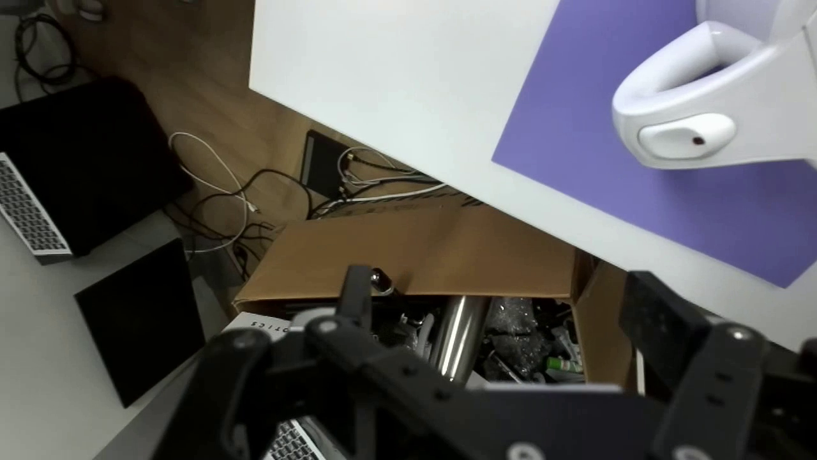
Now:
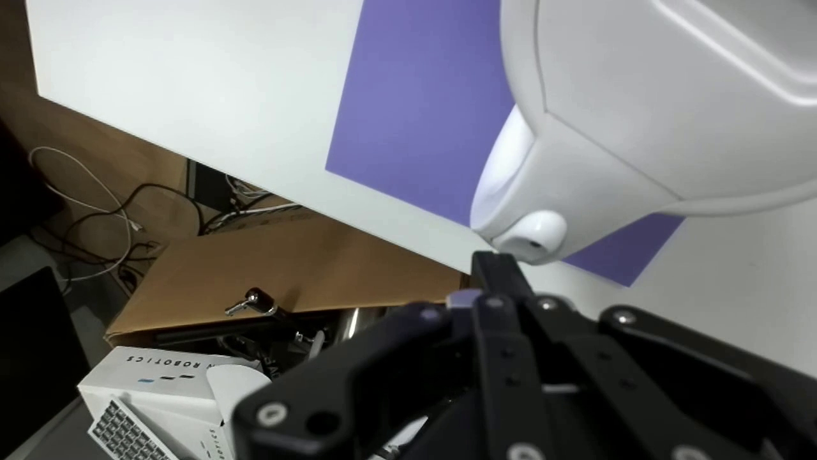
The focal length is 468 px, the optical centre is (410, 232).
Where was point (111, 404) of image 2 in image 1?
hidden
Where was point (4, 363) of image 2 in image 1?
[139, 319]
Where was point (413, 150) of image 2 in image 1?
[579, 145]
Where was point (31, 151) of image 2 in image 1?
[171, 136]
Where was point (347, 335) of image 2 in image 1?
[453, 321]
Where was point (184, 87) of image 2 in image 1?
[375, 83]
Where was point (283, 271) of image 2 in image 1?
[394, 255]
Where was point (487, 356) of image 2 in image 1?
on the gripper
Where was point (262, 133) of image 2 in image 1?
[438, 125]
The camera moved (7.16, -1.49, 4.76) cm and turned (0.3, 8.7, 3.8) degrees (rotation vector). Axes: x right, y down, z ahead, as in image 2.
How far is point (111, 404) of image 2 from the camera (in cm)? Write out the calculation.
In image 1: hidden, so can't triangulate
Depth ≈ 86.6 cm
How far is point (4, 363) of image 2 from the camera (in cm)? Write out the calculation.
In image 1: (139, 319)
Lens distortion: small
With the camera's turn undone = (139, 319) rotated by (-0.3, -8.7, -3.8) degrees = (41, 353)
Shift in x = 41 − 4 = 37 px
Pixels from centre = 41 − 410 = -369 px
Depth = (focal length × move right − pixels from centre × move ahead) / shift = (468 × 7.16 − (-369) × 4.76) / 37 = (3350.88 − (-1756.44)) / 37 = 5107.32 / 37 = 138.0 cm
